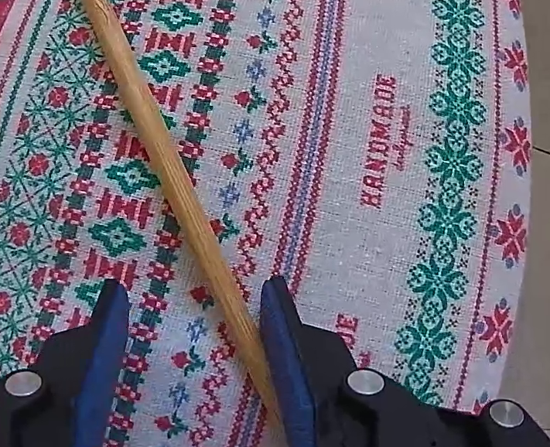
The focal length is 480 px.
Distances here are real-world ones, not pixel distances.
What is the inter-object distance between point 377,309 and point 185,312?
5.2cm

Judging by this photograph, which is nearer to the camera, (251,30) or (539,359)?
(251,30)

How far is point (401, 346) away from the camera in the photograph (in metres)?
0.13

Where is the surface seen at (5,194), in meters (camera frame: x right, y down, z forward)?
(-0.080, -0.008, 0.127)

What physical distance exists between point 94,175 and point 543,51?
55.0 cm

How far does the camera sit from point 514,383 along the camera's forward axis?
0.44 m

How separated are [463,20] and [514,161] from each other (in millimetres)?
49

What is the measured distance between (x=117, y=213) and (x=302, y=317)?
58mm

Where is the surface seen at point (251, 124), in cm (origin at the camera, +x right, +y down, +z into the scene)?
(-0.6, -2.8, 13.3)

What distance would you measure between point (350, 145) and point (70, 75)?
0.09 metres

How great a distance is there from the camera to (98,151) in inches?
5.09

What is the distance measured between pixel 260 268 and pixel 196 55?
0.07m

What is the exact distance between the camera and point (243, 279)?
127 mm

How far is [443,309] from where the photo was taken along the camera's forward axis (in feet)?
0.42

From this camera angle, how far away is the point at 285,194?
0.430 feet

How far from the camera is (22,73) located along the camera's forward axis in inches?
5.20

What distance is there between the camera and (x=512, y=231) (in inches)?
5.17

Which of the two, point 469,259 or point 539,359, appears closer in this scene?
point 469,259

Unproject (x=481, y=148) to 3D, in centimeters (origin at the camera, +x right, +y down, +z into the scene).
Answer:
(6.3, -2.1, 13.4)

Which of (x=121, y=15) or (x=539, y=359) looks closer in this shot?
(x=121, y=15)

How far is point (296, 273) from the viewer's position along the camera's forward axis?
0.13m
